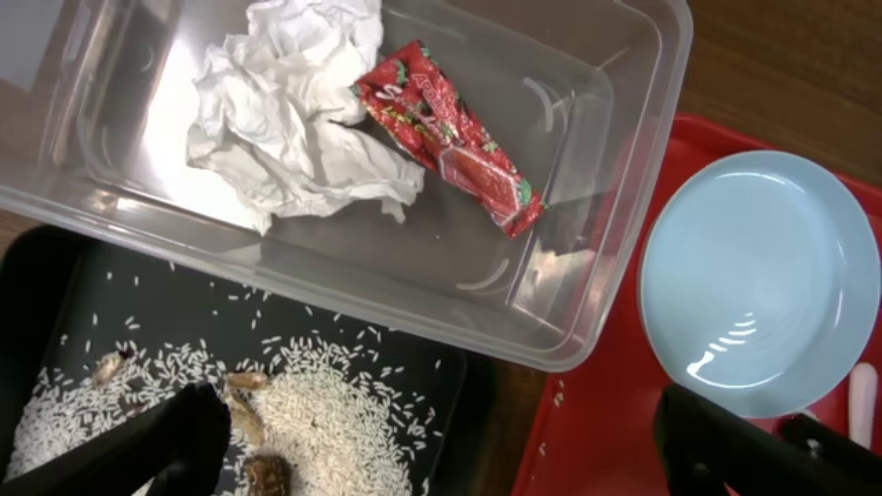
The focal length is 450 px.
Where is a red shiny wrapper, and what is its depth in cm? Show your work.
Pixel: (448, 131)
Opposite edges: (381, 60), (517, 235)
Apparent size = √((517 - 381)² + (235 - 60)²) = 222 px
Physical size ≈ 13.5 cm
Depth = focal length × physical size / apparent size = 450 × 13.5 / 222 = 27.4 cm
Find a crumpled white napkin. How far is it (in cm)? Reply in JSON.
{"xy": [296, 110], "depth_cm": 24.1}
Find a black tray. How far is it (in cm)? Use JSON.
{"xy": [55, 290], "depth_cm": 25.7}
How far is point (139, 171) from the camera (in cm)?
26.4
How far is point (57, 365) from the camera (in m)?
0.262
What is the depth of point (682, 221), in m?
0.313
